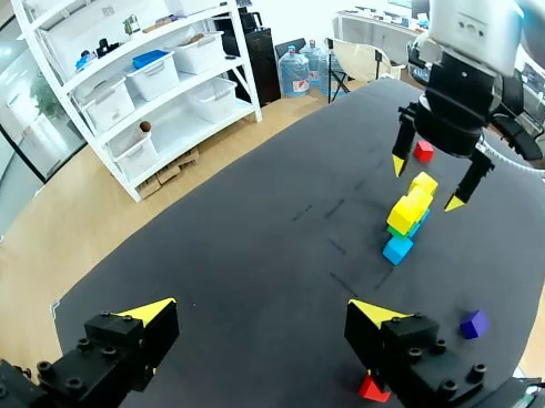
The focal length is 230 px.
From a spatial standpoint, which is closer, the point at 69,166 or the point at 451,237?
the point at 451,237

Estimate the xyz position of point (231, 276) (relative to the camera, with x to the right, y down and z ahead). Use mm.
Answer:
(-58, 104, 320)

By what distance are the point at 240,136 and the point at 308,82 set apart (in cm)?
83.5

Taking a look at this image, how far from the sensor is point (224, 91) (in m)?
1.43

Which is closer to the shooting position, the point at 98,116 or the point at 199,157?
the point at 98,116

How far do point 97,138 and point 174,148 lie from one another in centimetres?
55.5

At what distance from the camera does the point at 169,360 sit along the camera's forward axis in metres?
0.25

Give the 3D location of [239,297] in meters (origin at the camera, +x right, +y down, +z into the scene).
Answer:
(-0.045, 0.128, 0.300)

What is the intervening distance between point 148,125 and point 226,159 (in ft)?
1.90

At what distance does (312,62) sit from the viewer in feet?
5.91

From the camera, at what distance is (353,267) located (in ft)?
1.00

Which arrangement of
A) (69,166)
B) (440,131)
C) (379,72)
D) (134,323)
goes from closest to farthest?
(134,323) → (440,131) → (379,72) → (69,166)

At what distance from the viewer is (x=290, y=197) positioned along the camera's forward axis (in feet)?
1.29

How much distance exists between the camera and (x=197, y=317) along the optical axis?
28.6 cm

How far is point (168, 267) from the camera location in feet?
1.11

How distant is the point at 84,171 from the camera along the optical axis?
1.83m

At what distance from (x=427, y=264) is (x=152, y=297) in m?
0.43
